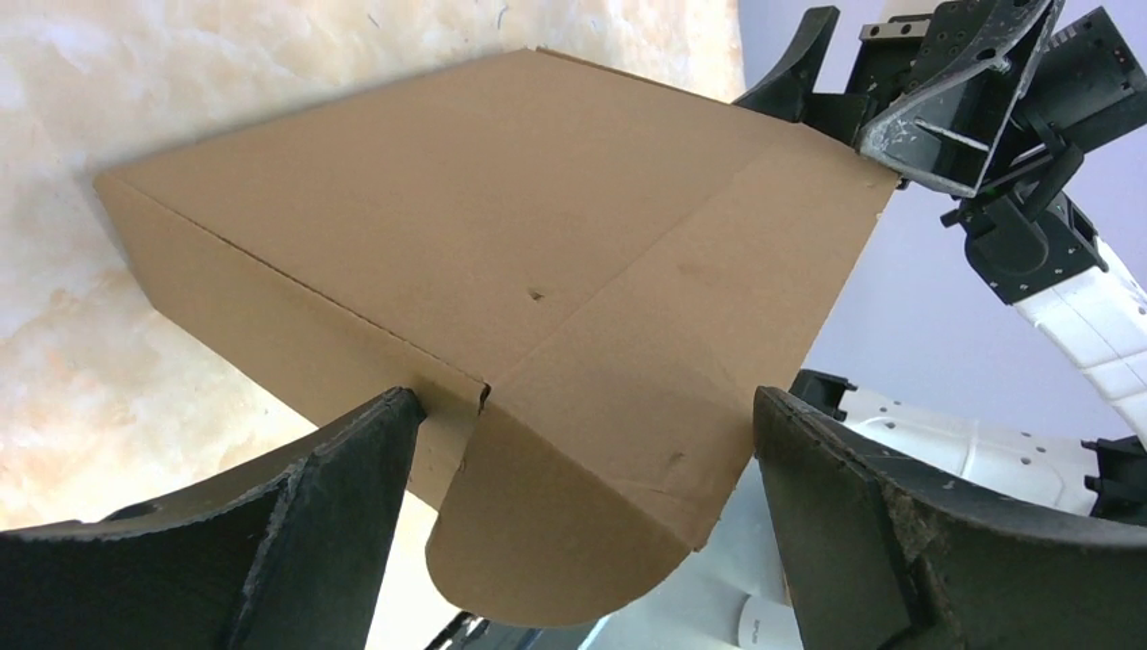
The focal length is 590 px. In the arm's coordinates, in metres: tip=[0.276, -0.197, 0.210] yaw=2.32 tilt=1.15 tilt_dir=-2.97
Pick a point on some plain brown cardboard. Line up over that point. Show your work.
Plain brown cardboard: at (532, 237)
Going straight down, the gripper lands at: (583, 401)
Error right in the picture ~ 0.024 m (measured parallel to the ground, though from here the point appears left of the landing spot)
Error up in the picture ~ 0.048 m
Picture right, in the arm's axes = (cos(yaw), sin(yaw)) = (cos(2.32), sin(2.32)) = (-0.681, 0.732)
Picture up, in the arm's axes = (-sin(yaw), cos(yaw)) = (-0.732, -0.681)
Move = error right * picture right + error up * picture up = 0.024 * (-0.681, 0.732) + 0.048 * (-0.732, -0.681) = (-0.051, -0.015) m
Goal = tip + move = (0.276, -0.197) + (-0.051, -0.015) = (0.225, -0.212) m
Distance to move = sqrt((-0.051)**2 + (-0.015)**2) = 0.053 m
Lined up before moving (within 0.02 m)? 0.053 >= 0.02, so no
